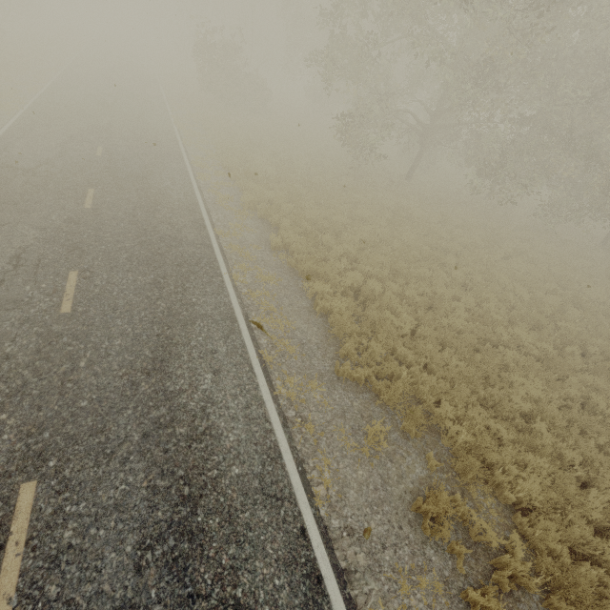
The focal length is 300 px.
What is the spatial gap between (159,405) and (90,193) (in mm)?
8884

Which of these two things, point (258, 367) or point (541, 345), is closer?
point (258, 367)

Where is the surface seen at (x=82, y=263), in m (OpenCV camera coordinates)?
(-5.66, -1.05, 7.75)

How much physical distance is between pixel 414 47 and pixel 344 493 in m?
17.3

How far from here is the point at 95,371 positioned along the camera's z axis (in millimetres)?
5652

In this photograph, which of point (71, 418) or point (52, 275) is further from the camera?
point (52, 275)

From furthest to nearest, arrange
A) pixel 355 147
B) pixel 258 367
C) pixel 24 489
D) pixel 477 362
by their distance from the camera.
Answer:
pixel 355 147 → pixel 477 362 → pixel 258 367 → pixel 24 489

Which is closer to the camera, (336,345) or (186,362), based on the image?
(186,362)

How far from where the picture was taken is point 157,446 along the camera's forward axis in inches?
194

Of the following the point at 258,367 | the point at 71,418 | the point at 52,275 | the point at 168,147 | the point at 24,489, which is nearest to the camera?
the point at 24,489

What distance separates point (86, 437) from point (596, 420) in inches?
441

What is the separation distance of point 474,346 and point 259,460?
754 cm

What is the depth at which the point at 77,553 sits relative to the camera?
3793 millimetres

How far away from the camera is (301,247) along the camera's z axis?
1062cm

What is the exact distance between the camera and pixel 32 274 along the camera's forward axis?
712cm

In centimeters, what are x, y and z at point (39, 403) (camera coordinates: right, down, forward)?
(-435, 162, 500)

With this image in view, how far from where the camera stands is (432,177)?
2422 cm

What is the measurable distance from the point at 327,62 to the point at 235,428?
19464 mm

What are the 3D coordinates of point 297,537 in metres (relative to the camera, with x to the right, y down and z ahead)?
(-0.11, 3.43, 4.51)

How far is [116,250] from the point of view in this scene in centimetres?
848

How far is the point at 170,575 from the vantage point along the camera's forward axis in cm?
384
